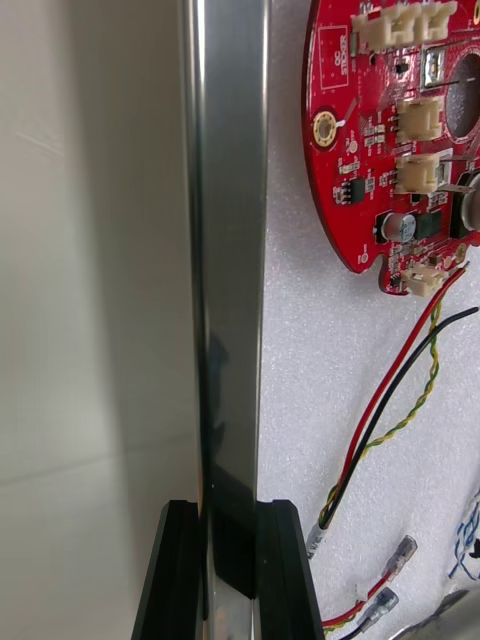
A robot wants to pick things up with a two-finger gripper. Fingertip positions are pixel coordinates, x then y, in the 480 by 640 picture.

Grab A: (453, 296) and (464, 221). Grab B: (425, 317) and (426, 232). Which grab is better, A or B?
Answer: B

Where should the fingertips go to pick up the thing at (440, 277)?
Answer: [[424, 312], [426, 238]]

